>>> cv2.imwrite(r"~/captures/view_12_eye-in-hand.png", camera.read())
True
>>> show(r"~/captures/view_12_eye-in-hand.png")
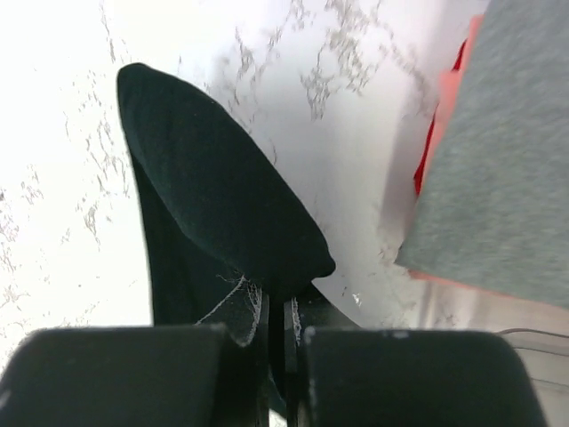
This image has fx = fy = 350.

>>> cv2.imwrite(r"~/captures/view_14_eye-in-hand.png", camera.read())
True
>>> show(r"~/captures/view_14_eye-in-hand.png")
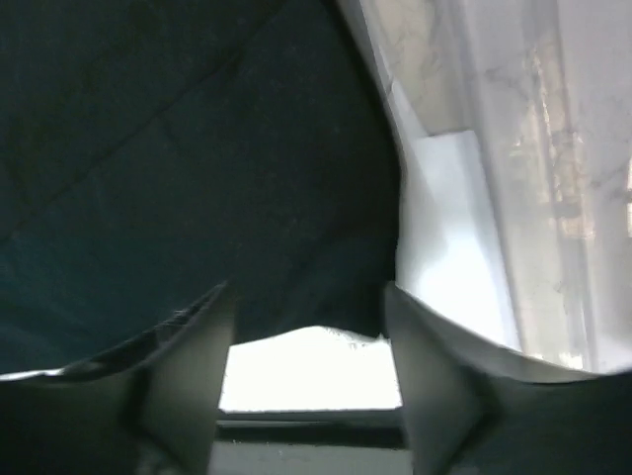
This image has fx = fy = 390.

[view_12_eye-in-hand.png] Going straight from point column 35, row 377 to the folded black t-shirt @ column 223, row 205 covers 0.114 meters.
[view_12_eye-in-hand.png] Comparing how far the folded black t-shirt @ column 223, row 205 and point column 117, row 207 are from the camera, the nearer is the folded black t-shirt @ column 223, row 205.
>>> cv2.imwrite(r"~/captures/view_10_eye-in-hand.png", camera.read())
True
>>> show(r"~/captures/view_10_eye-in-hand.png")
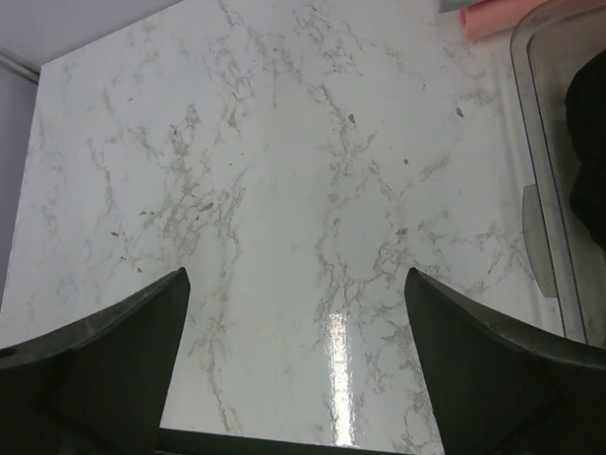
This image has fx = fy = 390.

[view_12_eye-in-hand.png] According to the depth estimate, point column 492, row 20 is 0.229 meters from the camera.
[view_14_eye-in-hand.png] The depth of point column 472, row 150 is 0.154 meters.
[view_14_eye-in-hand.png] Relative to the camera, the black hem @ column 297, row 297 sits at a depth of 0.221 meters.
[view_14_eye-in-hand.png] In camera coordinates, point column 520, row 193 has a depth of 0.155 meters.
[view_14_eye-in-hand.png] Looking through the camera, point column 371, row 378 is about 0.234 meters away.
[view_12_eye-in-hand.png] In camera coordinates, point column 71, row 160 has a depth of 0.376 meters.
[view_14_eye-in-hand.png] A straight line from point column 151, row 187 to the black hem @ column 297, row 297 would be 0.104 meters long.
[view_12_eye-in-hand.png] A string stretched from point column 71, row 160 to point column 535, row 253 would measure 0.429 meters.
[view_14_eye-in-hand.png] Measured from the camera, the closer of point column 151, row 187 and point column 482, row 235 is point column 482, row 235.
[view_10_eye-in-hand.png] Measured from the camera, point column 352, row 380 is 0.421 meters away.
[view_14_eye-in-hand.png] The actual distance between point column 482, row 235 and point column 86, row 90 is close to 0.211 meters.
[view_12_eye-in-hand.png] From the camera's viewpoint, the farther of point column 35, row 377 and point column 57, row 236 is point column 57, row 236.
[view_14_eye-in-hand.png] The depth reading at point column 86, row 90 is 0.202 meters.
